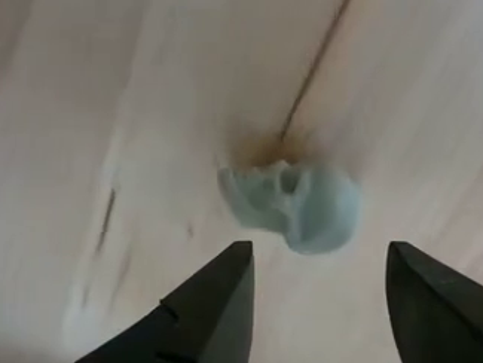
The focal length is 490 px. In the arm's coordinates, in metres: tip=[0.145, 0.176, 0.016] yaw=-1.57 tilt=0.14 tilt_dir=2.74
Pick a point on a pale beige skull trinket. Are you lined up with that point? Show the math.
Pale beige skull trinket: pixel (292, 206)
Going straight down, the gripper lands at: (328, 246)
Gap right in the image ≈ -0.009 m
Gap up in the image ≈ 0.011 m
Image right, in the arm's axes = (cos(yaw), sin(yaw)) = (cos(-1.57), sin(-1.57)) = (0.001, -1.000)
Image up, in the arm's axes = (-sin(yaw), cos(yaw)) = (1.000, 0.001)
Move = gap right * image right + gap up * image up = -0.009 * (0.001, -1.000) + 0.011 * (1.000, 0.001) = (0.011, 0.009) m
New position = tip + move = (0.145, 0.176) + (0.011, 0.009) = (0.156, 0.185) m
Distance to move = sqrt(0.011^2 + 0.009^2) = 0.014 m
Lined up (within 0.02 m)? 0.014 < 0.02, so yes
